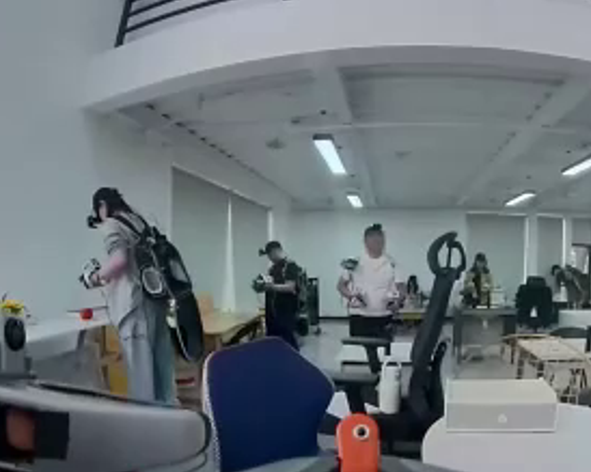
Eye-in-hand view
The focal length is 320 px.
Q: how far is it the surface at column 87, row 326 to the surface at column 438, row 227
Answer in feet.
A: 15.1
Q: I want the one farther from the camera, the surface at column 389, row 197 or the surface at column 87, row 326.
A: surface at column 389, row 197
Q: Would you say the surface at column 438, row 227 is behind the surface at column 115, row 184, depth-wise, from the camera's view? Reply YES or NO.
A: YES
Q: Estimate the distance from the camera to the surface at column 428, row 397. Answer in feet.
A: 3.4
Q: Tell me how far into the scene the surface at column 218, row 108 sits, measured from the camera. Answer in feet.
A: 11.0
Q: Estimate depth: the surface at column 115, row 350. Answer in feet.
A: 7.7
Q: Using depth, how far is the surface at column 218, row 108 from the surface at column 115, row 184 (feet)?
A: 4.0
